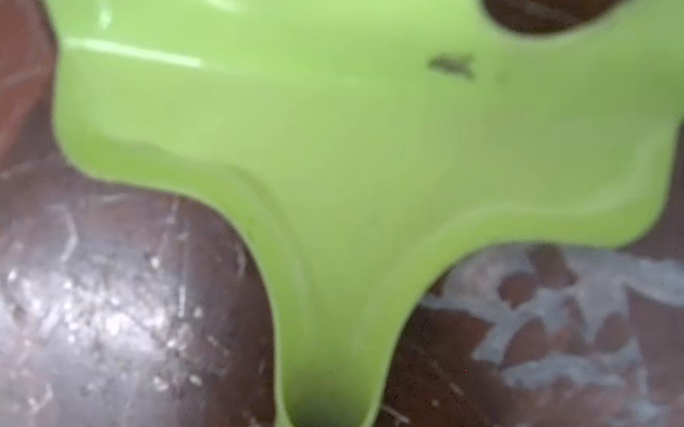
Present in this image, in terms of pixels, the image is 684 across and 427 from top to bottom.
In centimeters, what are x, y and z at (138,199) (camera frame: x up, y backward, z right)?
(0.2, -7.2, -2.8)

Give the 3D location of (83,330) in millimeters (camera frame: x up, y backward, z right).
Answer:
(-17, -78, -40)

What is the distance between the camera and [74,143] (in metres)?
0.07

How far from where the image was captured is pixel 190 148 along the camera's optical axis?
0.07m

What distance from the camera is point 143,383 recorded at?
8.0 cm

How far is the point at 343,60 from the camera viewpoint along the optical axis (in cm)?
6.6

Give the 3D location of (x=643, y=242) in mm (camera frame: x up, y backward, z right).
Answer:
(-4, -73, 40)

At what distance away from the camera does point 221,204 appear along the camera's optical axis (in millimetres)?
69

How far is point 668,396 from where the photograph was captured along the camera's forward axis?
0.08 meters

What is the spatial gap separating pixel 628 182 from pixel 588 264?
0.01 m

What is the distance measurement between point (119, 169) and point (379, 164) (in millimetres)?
33

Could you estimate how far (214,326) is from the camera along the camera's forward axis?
3.04 inches

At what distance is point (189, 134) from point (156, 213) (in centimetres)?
1.2

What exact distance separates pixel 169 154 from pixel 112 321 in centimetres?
2.7

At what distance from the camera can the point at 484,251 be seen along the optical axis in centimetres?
7.3

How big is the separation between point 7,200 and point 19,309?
0.052 feet

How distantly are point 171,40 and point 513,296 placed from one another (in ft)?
0.18

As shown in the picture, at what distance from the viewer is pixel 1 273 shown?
75 mm
